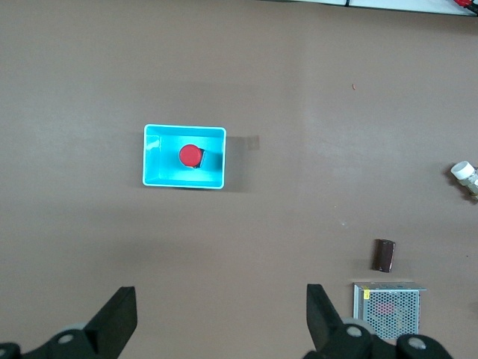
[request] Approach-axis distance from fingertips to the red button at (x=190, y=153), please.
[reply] Around 13.3 inches to go.
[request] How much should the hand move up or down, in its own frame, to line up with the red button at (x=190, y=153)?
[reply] The gripper should go 3.2 inches up.
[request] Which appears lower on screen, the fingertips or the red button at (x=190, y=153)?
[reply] The fingertips are lower in the 2D image.
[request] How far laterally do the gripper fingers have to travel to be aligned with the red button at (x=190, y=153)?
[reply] I'd say 3.1 inches left.
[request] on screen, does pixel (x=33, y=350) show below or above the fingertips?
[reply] In the 2D image, pixel (x=33, y=350) is below the fingertips.
